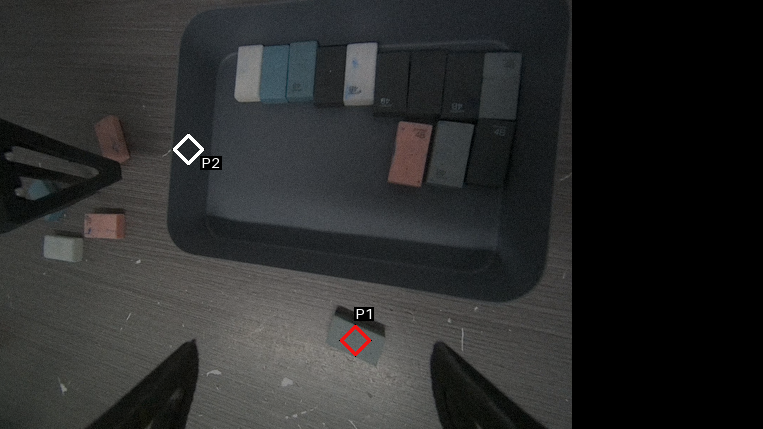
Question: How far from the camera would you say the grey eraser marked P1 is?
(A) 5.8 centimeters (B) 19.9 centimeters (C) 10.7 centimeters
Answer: B

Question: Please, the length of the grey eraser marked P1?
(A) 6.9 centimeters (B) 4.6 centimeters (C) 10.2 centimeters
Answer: B

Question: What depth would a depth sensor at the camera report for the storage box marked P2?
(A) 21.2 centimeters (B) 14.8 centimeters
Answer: A

